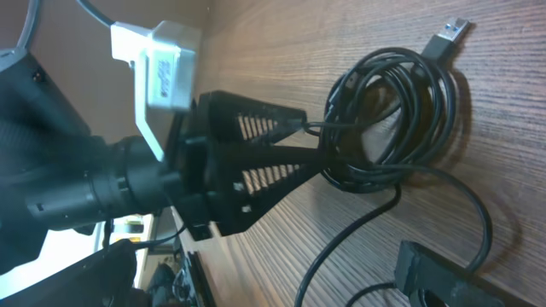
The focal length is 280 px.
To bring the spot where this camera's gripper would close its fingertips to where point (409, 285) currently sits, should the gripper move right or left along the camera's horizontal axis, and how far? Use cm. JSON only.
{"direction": "right", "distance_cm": 4.5}

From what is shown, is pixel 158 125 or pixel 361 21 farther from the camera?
pixel 361 21

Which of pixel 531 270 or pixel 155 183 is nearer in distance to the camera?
pixel 531 270

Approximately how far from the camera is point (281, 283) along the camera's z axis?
28.9 cm

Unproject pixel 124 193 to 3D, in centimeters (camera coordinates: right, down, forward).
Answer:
(-9.5, 2.7, 18.0)

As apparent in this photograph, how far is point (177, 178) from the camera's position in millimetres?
155

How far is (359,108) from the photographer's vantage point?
217mm

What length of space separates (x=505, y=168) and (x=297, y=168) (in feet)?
0.36

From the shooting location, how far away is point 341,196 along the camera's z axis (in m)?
0.23

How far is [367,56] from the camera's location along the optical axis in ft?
0.67

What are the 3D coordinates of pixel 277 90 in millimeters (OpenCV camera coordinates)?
(10, -80, 360)

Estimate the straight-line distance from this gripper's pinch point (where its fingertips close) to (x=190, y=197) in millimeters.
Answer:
82

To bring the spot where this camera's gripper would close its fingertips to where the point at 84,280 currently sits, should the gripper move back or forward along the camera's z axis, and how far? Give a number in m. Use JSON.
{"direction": "back", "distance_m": 0.027}

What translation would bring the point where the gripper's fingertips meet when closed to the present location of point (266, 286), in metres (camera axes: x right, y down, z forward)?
(-0.004, 0.118, 0.218)

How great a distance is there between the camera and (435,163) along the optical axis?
0.549 ft

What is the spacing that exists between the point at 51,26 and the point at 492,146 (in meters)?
0.86

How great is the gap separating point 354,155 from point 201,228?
5.16 inches

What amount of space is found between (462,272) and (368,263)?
5.50 inches

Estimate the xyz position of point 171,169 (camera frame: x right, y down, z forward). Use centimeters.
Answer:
(-5.6, 1.0, 15.8)

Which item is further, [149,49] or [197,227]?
[197,227]

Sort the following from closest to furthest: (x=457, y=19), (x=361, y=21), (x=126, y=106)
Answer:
(x=457, y=19), (x=361, y=21), (x=126, y=106)

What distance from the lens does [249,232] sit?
1.212 ft

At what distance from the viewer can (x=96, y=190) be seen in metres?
0.18

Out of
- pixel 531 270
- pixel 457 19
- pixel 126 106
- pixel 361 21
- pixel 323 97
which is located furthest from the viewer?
pixel 126 106

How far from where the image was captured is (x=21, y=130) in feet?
0.50

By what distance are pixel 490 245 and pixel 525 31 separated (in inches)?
4.28
